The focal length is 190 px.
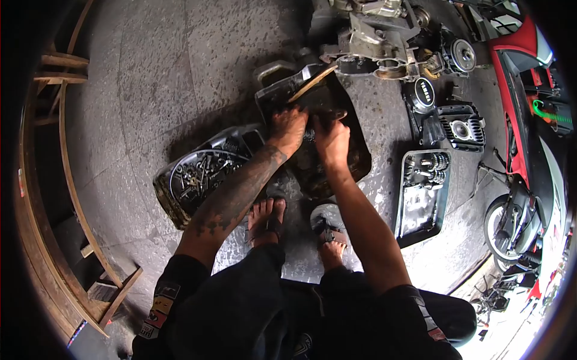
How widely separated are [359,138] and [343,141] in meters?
0.076

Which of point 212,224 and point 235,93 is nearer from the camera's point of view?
point 212,224

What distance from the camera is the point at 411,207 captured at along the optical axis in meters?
0.569

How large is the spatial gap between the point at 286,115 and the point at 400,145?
37.8cm

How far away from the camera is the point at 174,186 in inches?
17.50

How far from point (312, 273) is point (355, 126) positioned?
0.493m

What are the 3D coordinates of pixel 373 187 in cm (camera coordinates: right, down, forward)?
(23.1, 2.7, 53.2)

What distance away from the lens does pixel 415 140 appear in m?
0.499

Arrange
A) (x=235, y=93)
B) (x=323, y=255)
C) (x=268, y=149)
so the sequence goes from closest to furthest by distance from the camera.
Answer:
1. (x=268, y=149)
2. (x=235, y=93)
3. (x=323, y=255)

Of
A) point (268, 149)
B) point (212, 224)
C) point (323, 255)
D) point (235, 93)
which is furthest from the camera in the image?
point (323, 255)

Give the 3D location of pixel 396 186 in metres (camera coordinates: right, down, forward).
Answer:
(0.319, 0.023, 0.536)

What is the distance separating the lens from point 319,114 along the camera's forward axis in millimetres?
385

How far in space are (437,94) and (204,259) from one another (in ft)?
2.653

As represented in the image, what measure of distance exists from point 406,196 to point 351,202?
36.2 centimetres

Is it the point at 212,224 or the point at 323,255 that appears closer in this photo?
the point at 212,224

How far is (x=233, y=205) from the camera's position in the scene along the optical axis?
27.1 cm

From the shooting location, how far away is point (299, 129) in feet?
1.182

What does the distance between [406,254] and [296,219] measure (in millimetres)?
513

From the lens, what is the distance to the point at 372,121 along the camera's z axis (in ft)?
1.579

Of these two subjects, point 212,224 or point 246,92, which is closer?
point 212,224

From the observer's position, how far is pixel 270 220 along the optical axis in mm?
465

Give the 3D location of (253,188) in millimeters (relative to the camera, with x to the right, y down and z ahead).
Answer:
(-72, 15, 300)

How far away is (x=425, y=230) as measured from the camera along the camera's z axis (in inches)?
23.16
